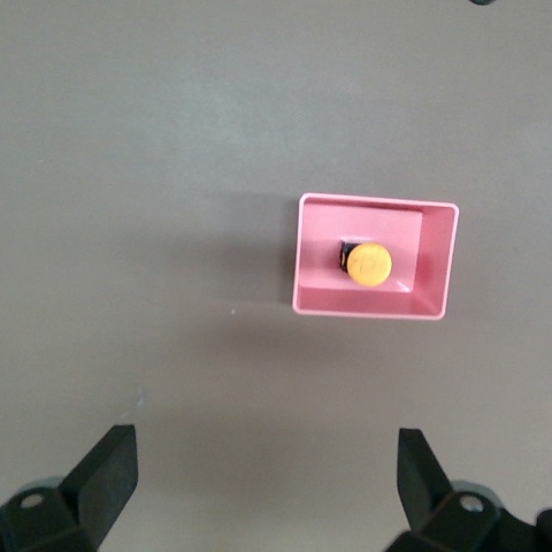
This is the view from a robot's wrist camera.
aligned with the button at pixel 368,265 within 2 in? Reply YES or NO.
NO
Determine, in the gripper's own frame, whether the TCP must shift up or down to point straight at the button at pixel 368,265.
up
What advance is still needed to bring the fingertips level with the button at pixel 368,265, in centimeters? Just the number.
23.3
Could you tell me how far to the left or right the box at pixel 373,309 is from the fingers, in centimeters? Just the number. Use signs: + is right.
+8.3
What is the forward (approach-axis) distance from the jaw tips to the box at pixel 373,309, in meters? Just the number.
0.267
